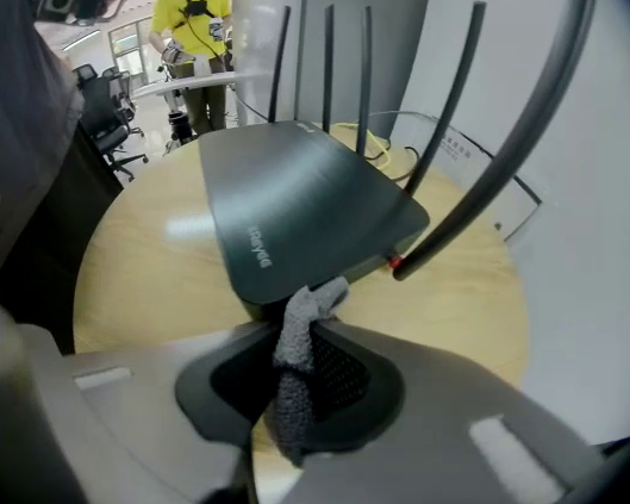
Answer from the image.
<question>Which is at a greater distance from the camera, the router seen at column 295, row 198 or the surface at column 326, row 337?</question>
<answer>The router seen at column 295, row 198</answer>
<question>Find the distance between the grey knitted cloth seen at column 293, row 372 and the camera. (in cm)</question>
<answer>8.9 cm</answer>
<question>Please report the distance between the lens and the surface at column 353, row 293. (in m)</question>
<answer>0.144 m</answer>
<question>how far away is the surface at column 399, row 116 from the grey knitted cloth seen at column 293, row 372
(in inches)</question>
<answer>22.5 in</answer>
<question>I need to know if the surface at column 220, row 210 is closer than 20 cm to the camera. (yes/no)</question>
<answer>Yes</answer>
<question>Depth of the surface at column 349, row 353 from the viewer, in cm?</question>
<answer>7.0 cm</answer>
